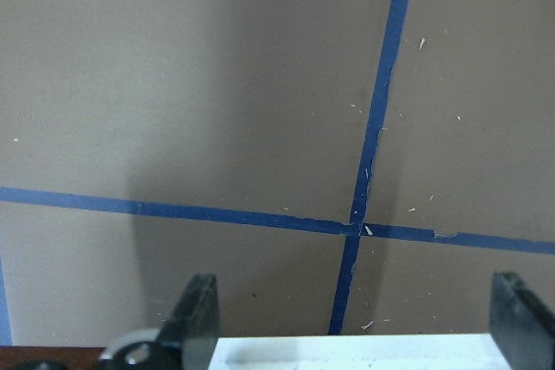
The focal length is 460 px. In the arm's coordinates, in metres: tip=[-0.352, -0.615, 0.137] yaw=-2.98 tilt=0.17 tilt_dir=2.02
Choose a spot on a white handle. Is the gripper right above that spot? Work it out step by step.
White handle: at (362, 348)
Spot straight below the gripper: (332, 150)
Offset right in the image ≈ 0.004 m
Offset up in the image ≈ -0.043 m
Image right, in the arm's axes = (cos(yaw), sin(yaw)) = (cos(-2.98), sin(-2.98)) = (-0.987, -0.161)
Image up, in the arm's axes = (-sin(yaw), cos(yaw)) = (0.161, -0.987)
Move = offset right × image right + offset up × image up = 0.004 × (-0.987, -0.161) + (-0.043) × (0.161, -0.987) = (-0.011, 0.042) m
New position = tip + move = (-0.352, -0.615) + (-0.011, 0.042) = (-0.363, -0.573) m
Length of the move = √((-0.011)² + 0.042²) = 0.043 m
Lined up (within 0.02 m)? 0.043 ≥ 0.02, so no
